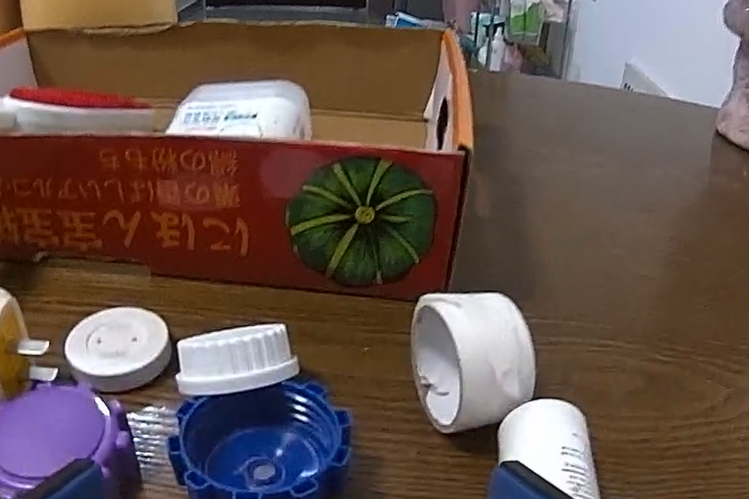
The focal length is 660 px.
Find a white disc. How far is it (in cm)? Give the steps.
Location: (118, 351)
Edge pixels: (70, 365), (169, 332)
Size in pixels = sqrt((169 - 70)^2 + (365 - 332)^2) = 104 px
Actual size ≈ 3.9 cm
Distance from the camera = focal length * actual size / size in pixels = 660 * 3.9 / 104 = 24.8 cm
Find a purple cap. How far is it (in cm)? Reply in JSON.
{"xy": [52, 445], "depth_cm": 18.8}
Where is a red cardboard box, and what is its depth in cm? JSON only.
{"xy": [139, 212], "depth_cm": 27.0}
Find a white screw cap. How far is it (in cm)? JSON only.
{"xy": [233, 361], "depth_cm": 20.2}
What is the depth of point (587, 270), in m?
0.302
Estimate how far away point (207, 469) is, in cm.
19.6
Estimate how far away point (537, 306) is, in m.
0.277
